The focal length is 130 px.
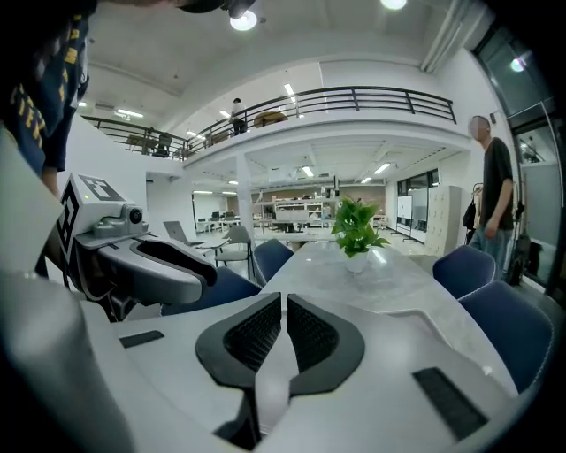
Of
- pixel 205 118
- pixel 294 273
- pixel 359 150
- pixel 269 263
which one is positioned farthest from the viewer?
pixel 205 118

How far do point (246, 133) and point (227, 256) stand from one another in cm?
270.0

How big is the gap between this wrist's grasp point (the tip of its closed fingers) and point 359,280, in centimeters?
49.8

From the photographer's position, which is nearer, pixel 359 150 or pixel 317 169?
pixel 359 150

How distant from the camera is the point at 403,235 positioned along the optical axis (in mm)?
4488

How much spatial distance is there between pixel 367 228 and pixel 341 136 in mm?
2512

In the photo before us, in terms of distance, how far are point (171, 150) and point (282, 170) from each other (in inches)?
160.82

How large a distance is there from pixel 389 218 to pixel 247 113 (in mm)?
6656

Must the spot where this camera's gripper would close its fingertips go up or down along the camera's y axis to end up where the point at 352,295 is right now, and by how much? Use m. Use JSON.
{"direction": "down", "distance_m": 0.169}

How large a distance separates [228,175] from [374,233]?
513.7 cm

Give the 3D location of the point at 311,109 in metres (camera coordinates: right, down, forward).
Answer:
(0.629, -2.664, 2.384)

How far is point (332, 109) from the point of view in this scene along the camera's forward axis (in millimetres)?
2174

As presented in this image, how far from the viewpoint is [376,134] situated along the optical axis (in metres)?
1.85

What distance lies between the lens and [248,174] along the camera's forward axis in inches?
115.91

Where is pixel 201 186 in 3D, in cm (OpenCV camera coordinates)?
(-326.4, -164.9, 467.5)

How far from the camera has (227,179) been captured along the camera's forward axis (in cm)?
461.7

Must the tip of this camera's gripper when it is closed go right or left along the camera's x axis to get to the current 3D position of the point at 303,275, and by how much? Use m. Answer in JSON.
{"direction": "right", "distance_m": 0.093}

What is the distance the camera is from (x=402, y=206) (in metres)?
4.45

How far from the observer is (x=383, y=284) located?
41.0 cm

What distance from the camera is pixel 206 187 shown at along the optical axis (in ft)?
15.51

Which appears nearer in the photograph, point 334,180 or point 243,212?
point 334,180

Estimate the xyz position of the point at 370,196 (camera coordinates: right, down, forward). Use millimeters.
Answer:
(3815, -1357, 5162)

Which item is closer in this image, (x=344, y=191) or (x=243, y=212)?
(x=243, y=212)

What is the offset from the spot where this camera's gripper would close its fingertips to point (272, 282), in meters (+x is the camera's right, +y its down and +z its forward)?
(-0.037, 0.167, 0.405)

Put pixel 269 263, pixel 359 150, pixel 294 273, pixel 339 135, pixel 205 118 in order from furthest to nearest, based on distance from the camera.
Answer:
pixel 205 118
pixel 359 150
pixel 339 135
pixel 269 263
pixel 294 273

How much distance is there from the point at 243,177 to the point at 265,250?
105.03 inches

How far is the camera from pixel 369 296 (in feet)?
1.19
